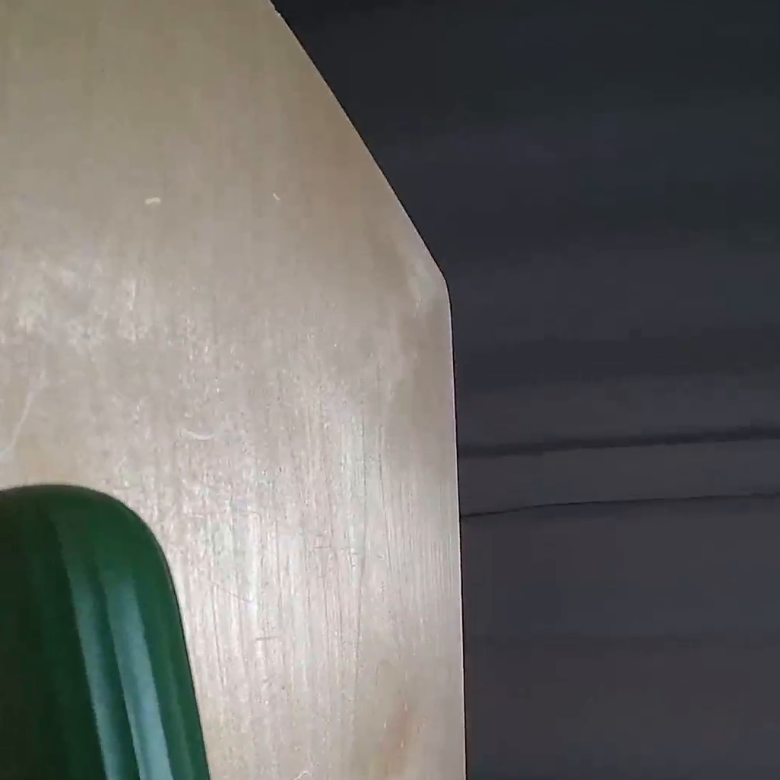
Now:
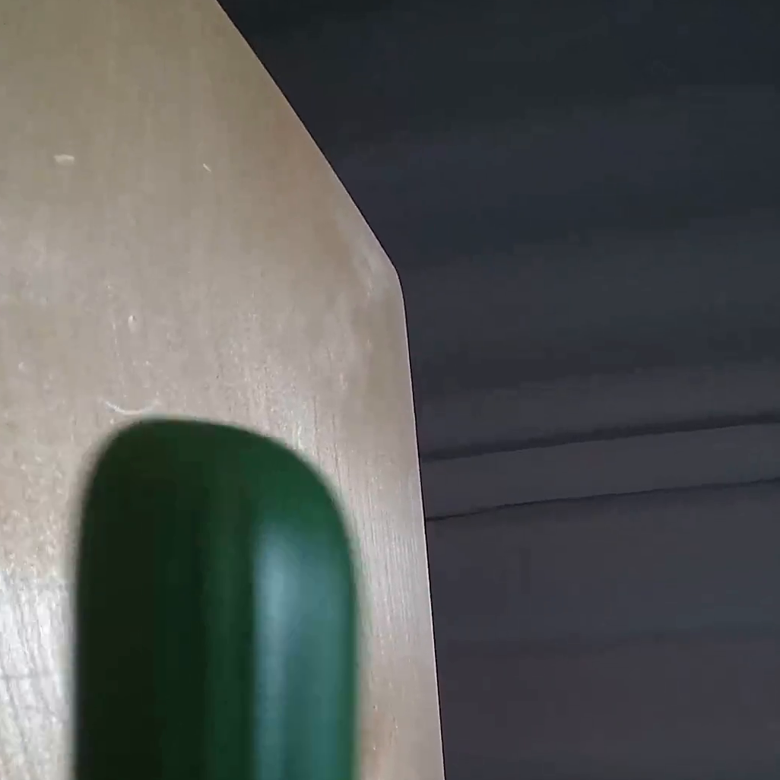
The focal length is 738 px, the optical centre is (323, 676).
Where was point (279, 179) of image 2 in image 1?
[340, 200]
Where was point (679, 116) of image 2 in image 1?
[731, 125]
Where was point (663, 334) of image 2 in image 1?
[705, 342]
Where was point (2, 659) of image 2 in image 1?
hidden
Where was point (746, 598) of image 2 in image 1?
[775, 610]
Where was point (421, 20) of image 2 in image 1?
[478, 17]
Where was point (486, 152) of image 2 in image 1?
[537, 151]
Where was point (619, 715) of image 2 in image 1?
[641, 718]
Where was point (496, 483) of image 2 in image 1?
[530, 483]
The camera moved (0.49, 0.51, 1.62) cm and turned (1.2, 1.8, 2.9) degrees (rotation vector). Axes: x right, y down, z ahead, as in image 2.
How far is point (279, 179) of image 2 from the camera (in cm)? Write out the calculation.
Same point in image 1: (340, 200)
Lens distortion: too large to triangulate
Depth ≈ 24.2 cm
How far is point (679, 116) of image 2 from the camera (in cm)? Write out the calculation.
Same point in image 1: (731, 125)
Lens distortion: too large to triangulate
Depth ≈ 86.7 cm
